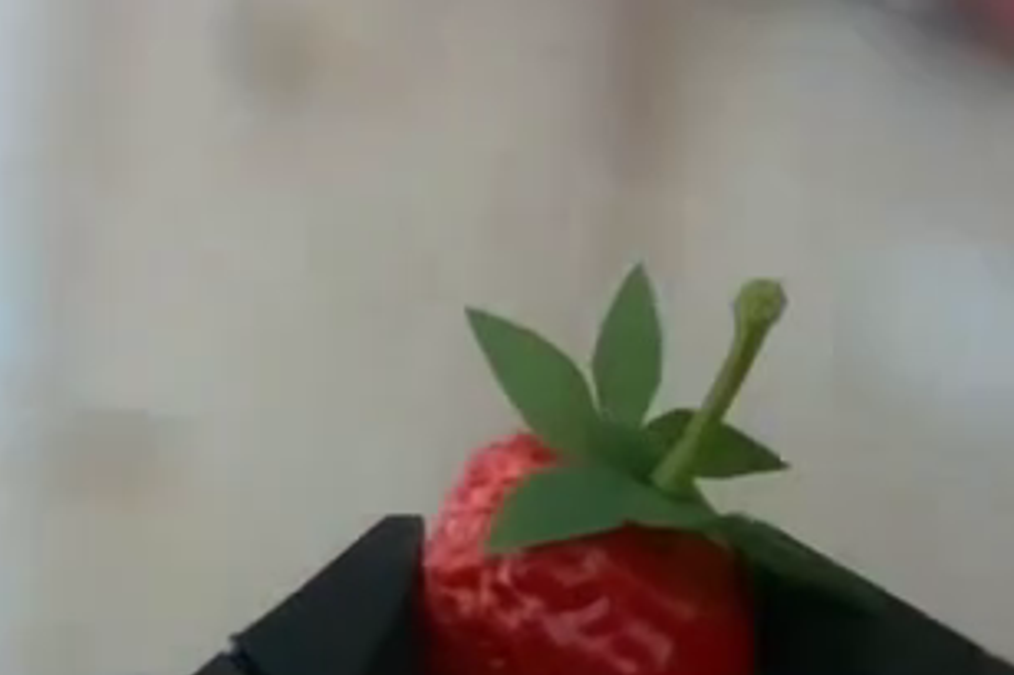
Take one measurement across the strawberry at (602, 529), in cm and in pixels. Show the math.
True size ≈ 2.7 cm
Opposite edges: (439, 513), (737, 543)
Apparent size = √((737 − 439)² + (543 − 513)²) = 300 px
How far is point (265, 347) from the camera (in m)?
0.180
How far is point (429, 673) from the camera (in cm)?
9.2
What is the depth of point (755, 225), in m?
0.160
